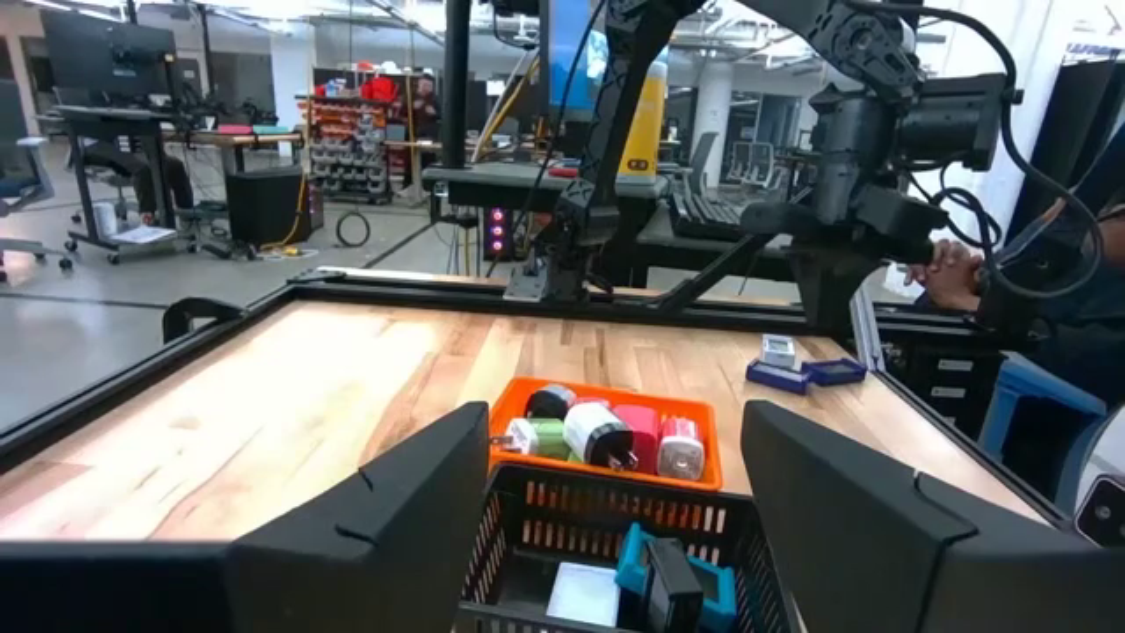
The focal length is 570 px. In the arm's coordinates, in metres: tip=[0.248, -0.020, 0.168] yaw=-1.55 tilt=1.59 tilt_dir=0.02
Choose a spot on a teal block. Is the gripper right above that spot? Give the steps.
Teal block: pixel (631, 558)
Spot straight below the gripper: below the image
Gap right in the image: about 0.034 m
Gap up in the image: about 0.146 m
Image right, in the arm's axes = (cos(yaw), sin(yaw)) = (cos(-1.55), sin(-1.55)) = (0.021, -1.000)
Image up, in the arm's axes = (-sin(yaw), cos(yaw)) = (1.000, 0.021)
Move = gap right * image right + gap up * image up = 0.034 * (0.021, -1.000) + 0.146 * (1.000, 0.021) = (0.147, -0.031) m
New position = tip + move = (0.248, -0.020) + (0.147, -0.031) = (0.395, -0.051) m
Distance to move = sqrt(0.147^2 + (-0.031)^2) = 0.150 m
Lined up (within 0.02 m)? 0.150 >= 0.02, so no
